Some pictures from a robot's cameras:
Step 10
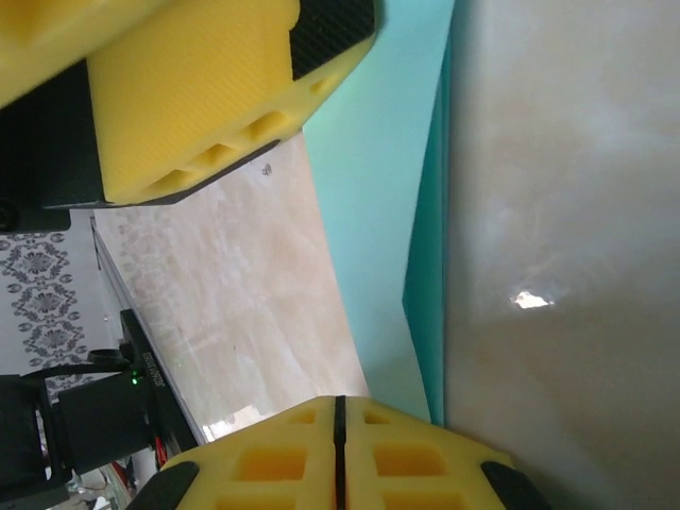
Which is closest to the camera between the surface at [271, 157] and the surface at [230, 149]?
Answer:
The surface at [230, 149]
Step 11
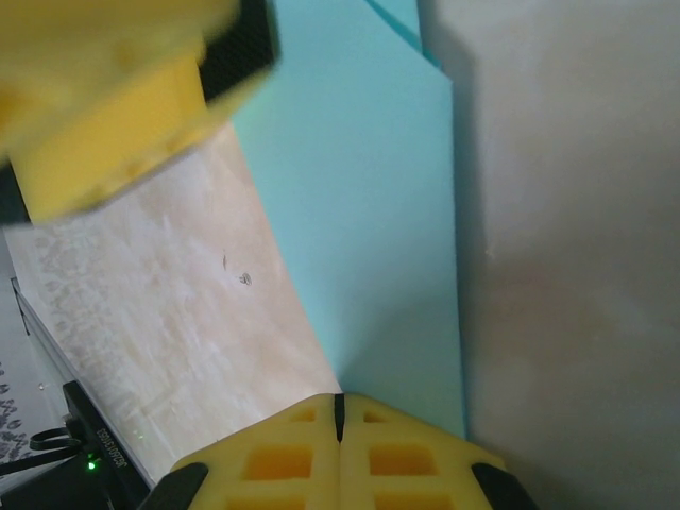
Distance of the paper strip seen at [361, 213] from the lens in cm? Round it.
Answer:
7 cm
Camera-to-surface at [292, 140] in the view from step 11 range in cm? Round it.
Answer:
8 cm
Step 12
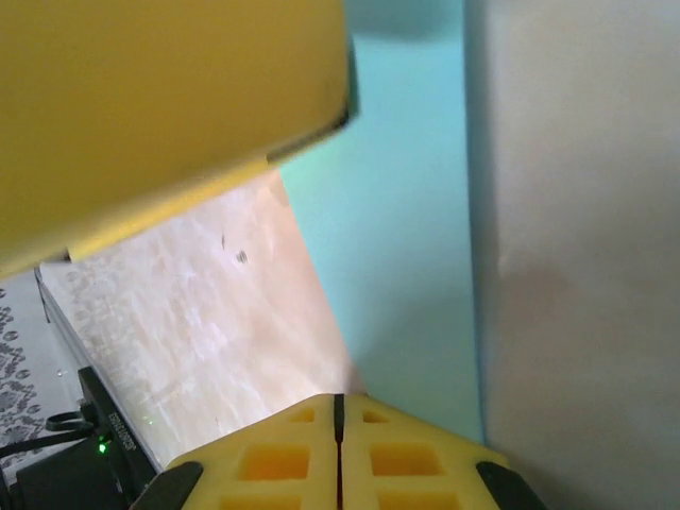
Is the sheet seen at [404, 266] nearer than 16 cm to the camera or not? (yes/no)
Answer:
Yes
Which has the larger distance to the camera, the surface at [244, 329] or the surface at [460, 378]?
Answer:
The surface at [244, 329]
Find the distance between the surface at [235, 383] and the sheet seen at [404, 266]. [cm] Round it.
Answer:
9 cm
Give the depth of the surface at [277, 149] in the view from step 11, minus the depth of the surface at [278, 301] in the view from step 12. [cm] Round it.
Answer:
-2 cm
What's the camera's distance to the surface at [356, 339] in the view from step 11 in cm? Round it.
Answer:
8 cm
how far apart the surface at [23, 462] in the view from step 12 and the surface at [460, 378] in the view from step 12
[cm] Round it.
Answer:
34 cm
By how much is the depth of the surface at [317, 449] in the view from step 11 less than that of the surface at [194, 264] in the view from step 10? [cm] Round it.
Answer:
12 cm
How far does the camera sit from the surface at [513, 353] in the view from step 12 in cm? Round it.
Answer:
6 cm
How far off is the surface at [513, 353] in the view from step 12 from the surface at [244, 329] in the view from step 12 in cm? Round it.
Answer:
8 cm
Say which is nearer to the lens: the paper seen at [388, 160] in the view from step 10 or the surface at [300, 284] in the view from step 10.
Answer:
The paper seen at [388, 160] in the view from step 10
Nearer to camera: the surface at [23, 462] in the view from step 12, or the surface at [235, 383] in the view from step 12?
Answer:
The surface at [235, 383] in the view from step 12
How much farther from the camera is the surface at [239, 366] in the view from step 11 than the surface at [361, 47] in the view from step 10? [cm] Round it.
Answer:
6 cm
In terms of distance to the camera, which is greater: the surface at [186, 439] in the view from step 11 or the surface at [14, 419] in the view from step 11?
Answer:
The surface at [14, 419] in the view from step 11
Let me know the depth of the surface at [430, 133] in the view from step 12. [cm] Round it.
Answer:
6 cm
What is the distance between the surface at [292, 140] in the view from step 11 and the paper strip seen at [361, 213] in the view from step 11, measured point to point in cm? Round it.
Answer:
2 cm
